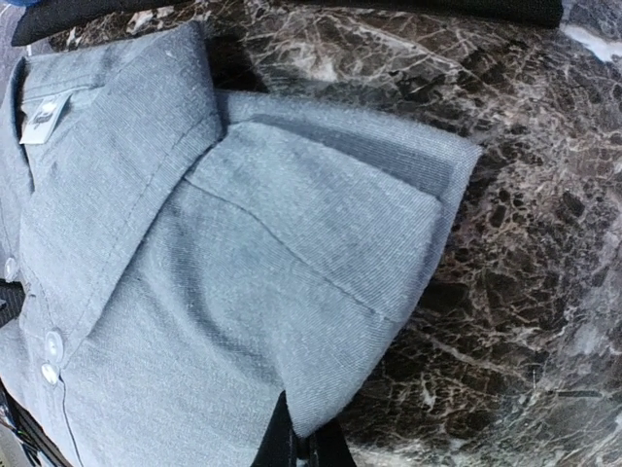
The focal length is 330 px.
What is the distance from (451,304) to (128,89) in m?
0.108

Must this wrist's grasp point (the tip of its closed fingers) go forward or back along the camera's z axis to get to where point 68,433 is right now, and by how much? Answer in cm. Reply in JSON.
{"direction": "forward", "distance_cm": 3.0}

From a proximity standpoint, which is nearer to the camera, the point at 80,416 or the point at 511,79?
the point at 511,79

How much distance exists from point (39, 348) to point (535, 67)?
8.99 inches

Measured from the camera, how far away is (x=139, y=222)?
0.085 metres

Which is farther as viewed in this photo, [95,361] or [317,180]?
[95,361]

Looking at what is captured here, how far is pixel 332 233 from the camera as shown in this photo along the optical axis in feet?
0.258

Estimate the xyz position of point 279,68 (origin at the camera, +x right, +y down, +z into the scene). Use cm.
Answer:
(-0.7, -5.0, 9.3)

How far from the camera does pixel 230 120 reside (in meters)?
0.087

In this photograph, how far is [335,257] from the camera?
0.259 ft

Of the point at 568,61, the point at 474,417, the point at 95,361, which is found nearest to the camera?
the point at 568,61

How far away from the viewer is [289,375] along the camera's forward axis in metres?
0.082

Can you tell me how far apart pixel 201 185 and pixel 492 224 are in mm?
78

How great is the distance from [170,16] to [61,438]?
0.217 m

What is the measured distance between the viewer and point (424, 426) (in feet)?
0.292

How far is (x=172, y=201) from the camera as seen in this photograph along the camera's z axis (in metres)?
0.088

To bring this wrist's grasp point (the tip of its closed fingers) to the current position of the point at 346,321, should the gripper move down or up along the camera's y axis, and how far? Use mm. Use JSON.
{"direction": "up", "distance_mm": 31}

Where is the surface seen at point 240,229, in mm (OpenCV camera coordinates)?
(-16, -1, 87)

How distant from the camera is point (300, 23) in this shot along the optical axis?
0.291ft

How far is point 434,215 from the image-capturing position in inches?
2.79

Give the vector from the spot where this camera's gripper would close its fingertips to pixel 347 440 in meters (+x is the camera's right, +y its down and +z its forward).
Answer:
(0.015, 0.019, 0.006)

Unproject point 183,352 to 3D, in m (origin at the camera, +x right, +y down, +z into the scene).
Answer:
(-0.037, 0.036, 0.093)

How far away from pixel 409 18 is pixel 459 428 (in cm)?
12.3

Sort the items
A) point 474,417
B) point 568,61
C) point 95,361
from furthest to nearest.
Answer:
point 95,361, point 474,417, point 568,61

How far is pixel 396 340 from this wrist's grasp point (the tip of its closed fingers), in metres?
0.034

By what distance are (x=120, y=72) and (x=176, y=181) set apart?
0.039 metres

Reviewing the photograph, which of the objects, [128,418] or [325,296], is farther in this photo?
[128,418]
